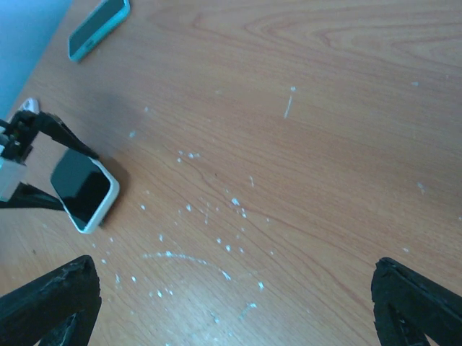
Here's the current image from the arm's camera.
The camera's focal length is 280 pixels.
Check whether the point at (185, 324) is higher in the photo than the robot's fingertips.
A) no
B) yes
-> A
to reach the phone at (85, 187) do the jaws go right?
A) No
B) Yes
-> A
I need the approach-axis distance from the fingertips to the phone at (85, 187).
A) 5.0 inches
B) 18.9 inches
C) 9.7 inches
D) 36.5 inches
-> C
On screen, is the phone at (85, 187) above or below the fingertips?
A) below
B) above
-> B
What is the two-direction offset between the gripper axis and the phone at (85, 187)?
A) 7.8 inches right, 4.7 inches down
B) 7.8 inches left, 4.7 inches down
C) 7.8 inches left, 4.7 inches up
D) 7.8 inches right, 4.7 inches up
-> B
